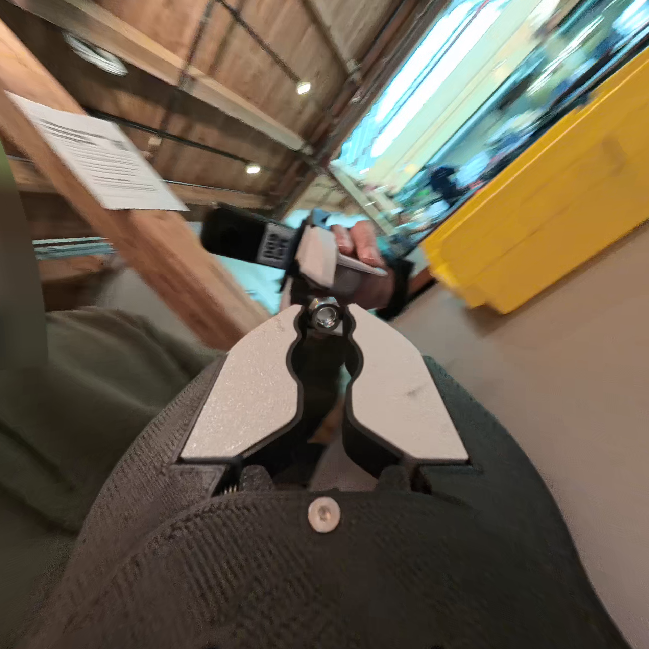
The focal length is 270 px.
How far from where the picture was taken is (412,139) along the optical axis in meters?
4.915

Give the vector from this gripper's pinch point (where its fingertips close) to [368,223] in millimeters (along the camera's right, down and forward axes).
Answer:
(37, -77, 84)

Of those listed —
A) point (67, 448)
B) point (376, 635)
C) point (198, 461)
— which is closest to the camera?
point (376, 635)

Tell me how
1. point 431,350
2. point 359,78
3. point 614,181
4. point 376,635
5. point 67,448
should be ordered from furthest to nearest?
1. point 359,78
2. point 431,350
3. point 67,448
4. point 614,181
5. point 376,635

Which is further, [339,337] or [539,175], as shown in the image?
[339,337]

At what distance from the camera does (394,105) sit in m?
4.731

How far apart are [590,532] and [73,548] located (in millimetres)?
320

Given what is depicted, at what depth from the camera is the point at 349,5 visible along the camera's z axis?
329.4 cm

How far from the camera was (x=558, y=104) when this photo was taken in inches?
127.19

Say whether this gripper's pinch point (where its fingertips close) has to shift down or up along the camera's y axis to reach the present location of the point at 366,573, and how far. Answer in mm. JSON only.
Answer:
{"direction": "down", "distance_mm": 47}

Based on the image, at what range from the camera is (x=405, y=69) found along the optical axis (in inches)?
175.21

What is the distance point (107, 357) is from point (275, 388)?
0.353m

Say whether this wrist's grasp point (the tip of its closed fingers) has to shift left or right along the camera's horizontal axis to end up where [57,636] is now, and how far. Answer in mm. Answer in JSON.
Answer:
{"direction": "left", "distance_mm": 39}

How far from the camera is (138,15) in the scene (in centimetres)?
206.4

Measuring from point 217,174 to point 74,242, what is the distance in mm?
2147

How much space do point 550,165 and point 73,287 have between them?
176.58 inches

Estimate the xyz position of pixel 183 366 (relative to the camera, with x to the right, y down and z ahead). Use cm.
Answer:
(-21.4, 6.4, 41.1)

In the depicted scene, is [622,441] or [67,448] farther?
[67,448]

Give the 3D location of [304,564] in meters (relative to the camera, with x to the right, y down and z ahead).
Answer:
(-0.003, 0.039, 0.044)

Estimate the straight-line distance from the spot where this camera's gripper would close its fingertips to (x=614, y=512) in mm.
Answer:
139

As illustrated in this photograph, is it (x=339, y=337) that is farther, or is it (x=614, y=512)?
(x=339, y=337)

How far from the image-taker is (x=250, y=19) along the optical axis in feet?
8.814

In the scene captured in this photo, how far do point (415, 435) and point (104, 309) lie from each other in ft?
1.548

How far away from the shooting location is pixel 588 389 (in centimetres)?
14.7

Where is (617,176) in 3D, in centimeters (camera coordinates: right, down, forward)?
(23.7, -11.9, 22.0)

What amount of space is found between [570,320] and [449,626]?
0.236 metres

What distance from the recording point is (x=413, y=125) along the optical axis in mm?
4829
